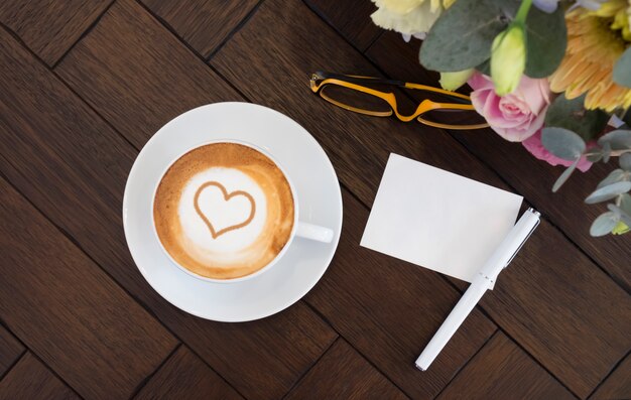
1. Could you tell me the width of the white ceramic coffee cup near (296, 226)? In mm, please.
86 millimeters wide.
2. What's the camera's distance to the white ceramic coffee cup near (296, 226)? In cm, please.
62.0 centimeters from the camera.
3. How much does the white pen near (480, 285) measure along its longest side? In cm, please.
Best guess, 14.2 centimeters.
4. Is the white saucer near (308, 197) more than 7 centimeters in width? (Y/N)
Y
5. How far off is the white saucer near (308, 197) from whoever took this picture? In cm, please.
Roughly 65.3 centimeters.
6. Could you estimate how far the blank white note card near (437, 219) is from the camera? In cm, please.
Somewhere near 69.7 centimeters.
